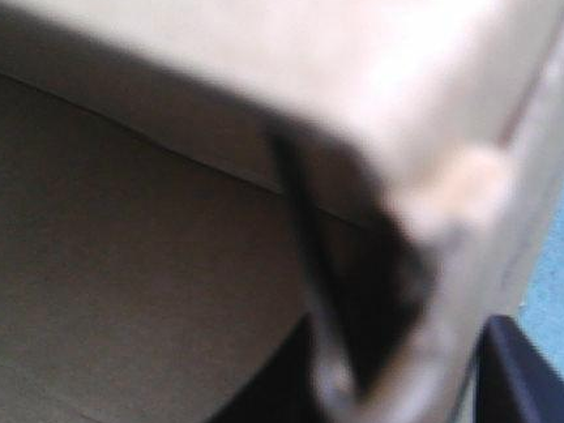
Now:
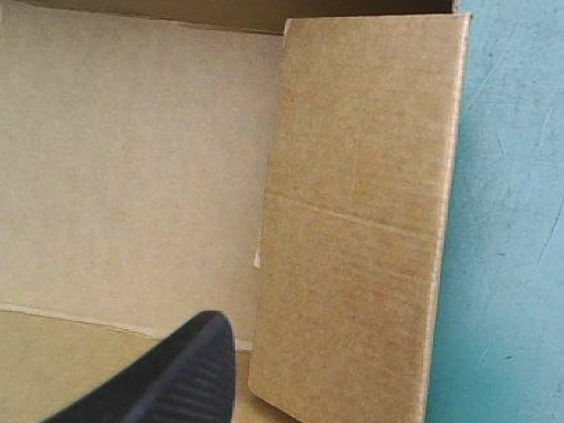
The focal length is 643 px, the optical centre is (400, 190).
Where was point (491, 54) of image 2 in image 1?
out of view
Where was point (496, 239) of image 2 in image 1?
out of view
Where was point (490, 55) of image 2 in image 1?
out of view
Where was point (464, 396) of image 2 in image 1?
out of view
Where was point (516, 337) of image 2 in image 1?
out of view
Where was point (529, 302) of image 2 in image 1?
out of view
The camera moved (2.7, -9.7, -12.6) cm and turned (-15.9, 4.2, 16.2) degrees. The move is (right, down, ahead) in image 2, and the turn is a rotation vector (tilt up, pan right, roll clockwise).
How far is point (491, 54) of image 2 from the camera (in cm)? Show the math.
Match in image 1: out of view, so can't triangulate
Depth ≈ 38.8 cm
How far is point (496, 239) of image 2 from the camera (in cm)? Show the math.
Match in image 1: out of view, so can't triangulate
Depth ≈ 36.3 cm
